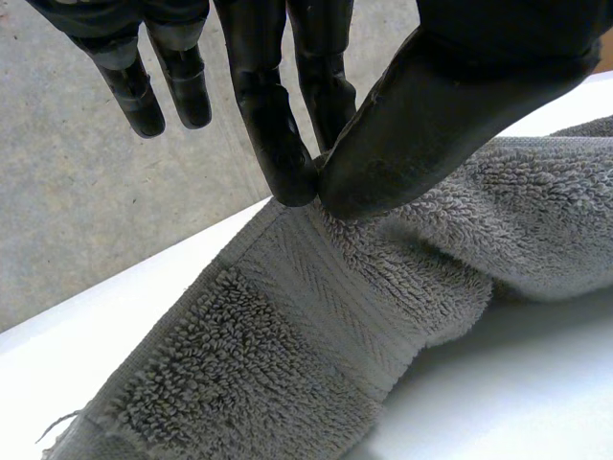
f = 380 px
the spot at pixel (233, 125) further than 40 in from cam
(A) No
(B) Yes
A
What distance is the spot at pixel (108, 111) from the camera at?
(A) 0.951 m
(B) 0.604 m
B
